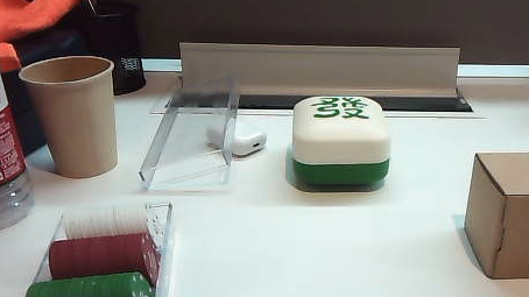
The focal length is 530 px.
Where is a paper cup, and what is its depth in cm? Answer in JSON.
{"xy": [70, 89], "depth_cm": 43.5}
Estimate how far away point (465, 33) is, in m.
0.736
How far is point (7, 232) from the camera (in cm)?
40.4
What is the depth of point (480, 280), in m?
0.367
